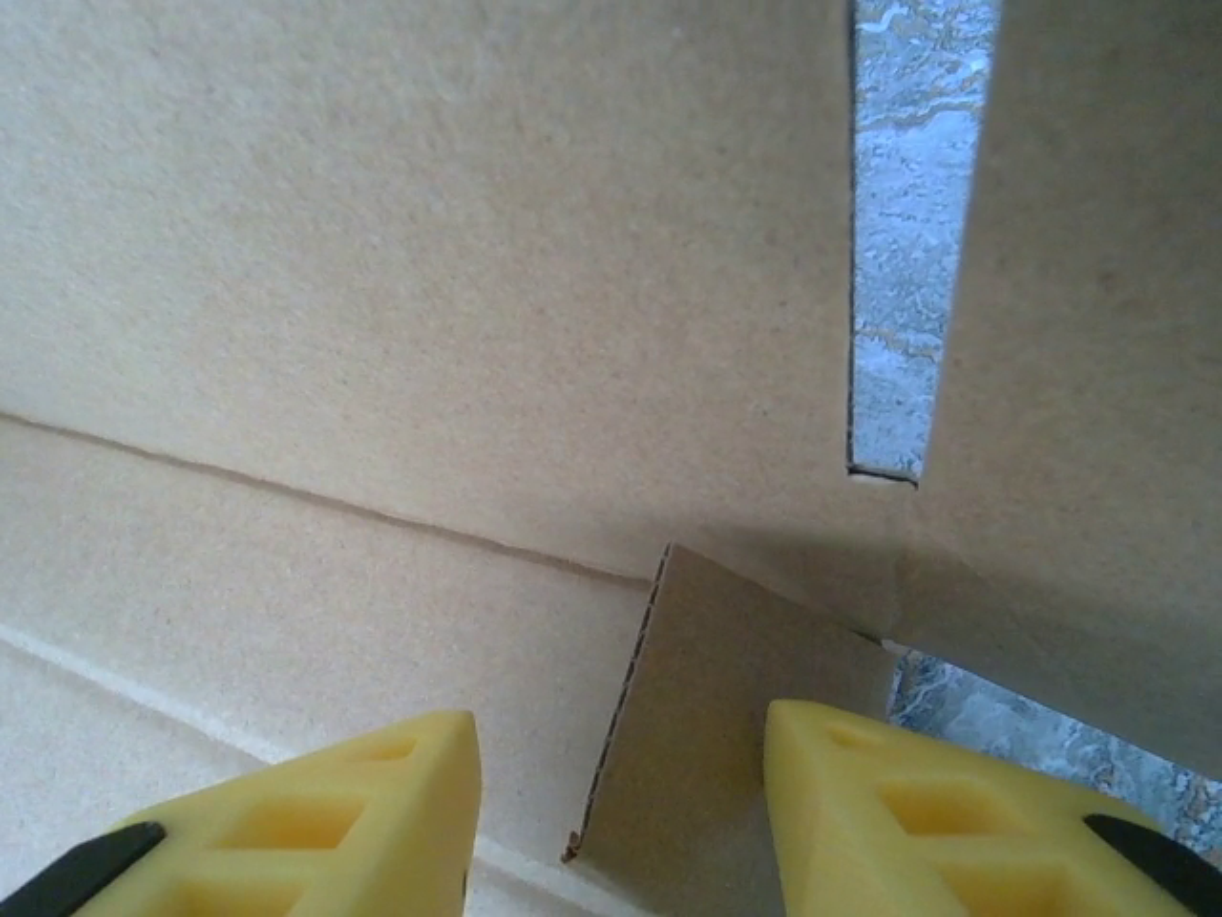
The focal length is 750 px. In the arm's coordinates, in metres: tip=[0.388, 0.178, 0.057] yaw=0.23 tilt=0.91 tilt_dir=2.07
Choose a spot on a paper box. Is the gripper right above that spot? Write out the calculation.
Paper box: at (382, 287)
Going straight down, the gripper lands at: (626, 742)
Error right in the picture: about -0.016 m
Error up in the picture: about 0.048 m
Picture right, in the arm's axes = (cos(yaw), sin(yaw)) = (cos(0.23), sin(0.23)) = (0.974, 0.228)
Picture up, in the arm's axes = (-sin(yaw), cos(yaw)) = (-0.228, 0.974)
Move = error right * picture right + error up * picture up = -0.016 * (0.974, 0.228) + 0.048 * (-0.228, 0.974) = (-0.027, 0.043) m
Target = tip + move = (0.388, 0.178) + (-0.027, 0.043) = (0.361, 0.221) m
Length of the move = sqrt((-0.027)^2 + 0.043^2) = 0.051 m
Lined up (within 0.02 m)? 0.051 >= 0.02, so no
